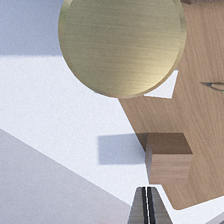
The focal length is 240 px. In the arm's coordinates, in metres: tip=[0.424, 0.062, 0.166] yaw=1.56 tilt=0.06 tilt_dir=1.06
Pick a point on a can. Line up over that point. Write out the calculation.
Can: at (122, 41)
Going straight down, the gripper lands at: (131, 96)
Error right in the image ≈ -0.012 m
Error up in the image ≈ 0.081 m
Image right, in the arm's axes = (cos(yaw), sin(yaw)) = (cos(1.56), sin(1.56)) = (0.011, 1.000)
Image up, in the arm's axes = (-sin(yaw), cos(yaw)) = (-1.000, 0.011)
Move = error right × image right + error up × image up = -0.012 × (0.011, 1.000) + 0.081 × (-1.000, 0.011) = (-0.081, -0.011) m
Target = tip + move = (0.424, 0.062) + (-0.081, -0.011) = (0.343, 0.051) m
Distance to move = √((-0.081)² + (-0.011)²) = 0.082 m
Already lined up (within 0.02 m)? 0.082 ≥ 0.02, so no
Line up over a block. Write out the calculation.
Block: at (167, 158)
Going straight down, the gripper lands at: (131, 96)
Error right in the image ≈ 0.038 m
Error up in the image ≈ -0.057 m
Image right, in the arm's axes = (cos(yaw), sin(yaw)) = (cos(1.56), sin(1.56)) = (0.011, 1.000)
Image up, in the arm's axes = (-sin(yaw), cos(yaw)) = (-1.000, 0.011)
Move = error right × image right + error up × image up = 0.038 × (0.011, 1.000) + (-0.057) × (-1.000, 0.011) = (0.057, 0.037) m
Target = tip + move = (0.424, 0.062) + (0.057, 0.037) = (0.481, 0.099) m
Distance to move = √(0.057² + 0.037²) = 0.068 m
Already lined up (within 0.02 m)? 0.068 ≥ 0.02, so no
